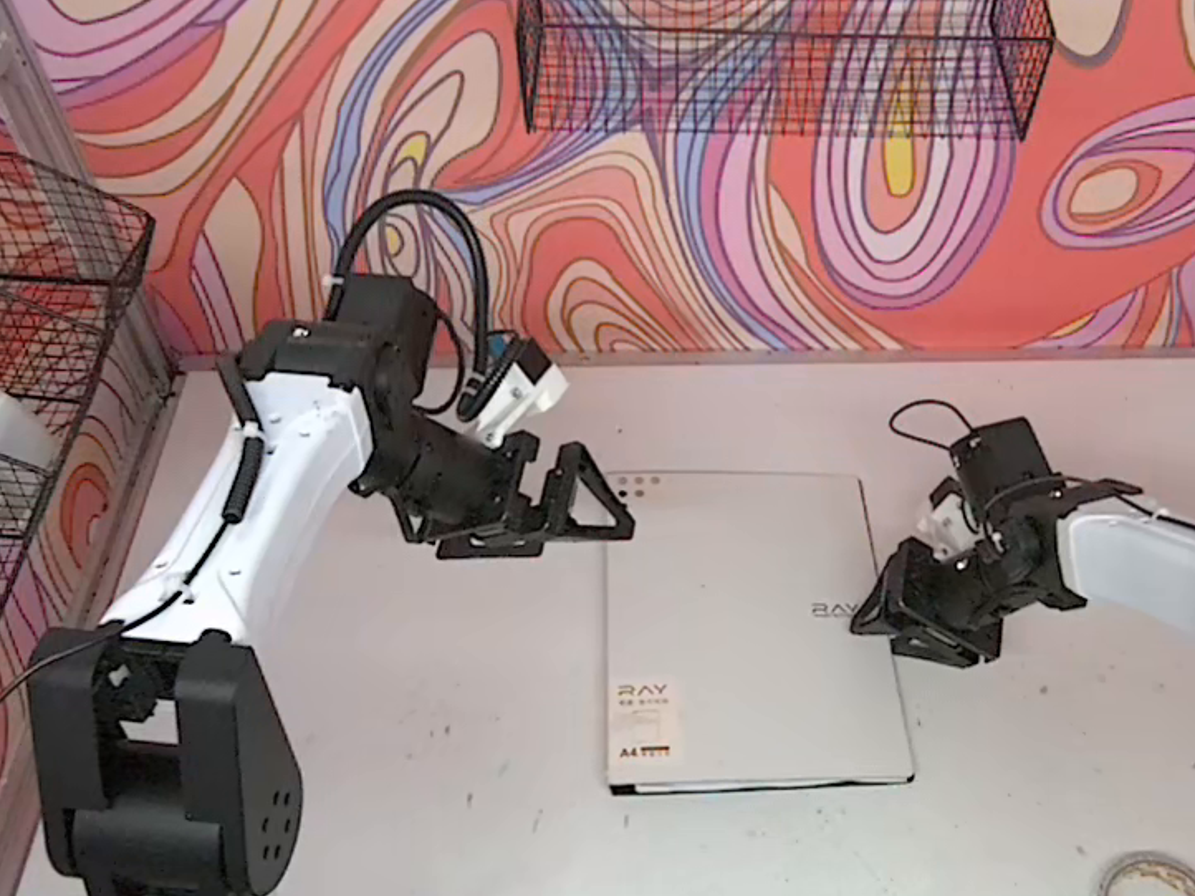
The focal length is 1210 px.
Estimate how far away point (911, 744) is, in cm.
95.5
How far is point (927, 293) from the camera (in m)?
1.23
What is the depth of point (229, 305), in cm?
121.7
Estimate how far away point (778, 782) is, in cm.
93.2
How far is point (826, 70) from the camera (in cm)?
104.8
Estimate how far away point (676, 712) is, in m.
0.96
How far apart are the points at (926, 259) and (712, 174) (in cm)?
23.4
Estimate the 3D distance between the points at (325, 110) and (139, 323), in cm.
31.6
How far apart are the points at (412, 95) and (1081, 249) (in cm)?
64.7
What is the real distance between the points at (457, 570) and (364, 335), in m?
0.46
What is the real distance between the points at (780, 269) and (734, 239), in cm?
6.0
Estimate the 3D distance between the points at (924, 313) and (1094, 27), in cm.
32.4
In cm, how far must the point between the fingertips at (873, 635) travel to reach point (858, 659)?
2.4
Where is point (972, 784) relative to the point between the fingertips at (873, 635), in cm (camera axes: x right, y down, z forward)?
6.6, 10.7, -7.1
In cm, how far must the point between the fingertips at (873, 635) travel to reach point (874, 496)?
16.2
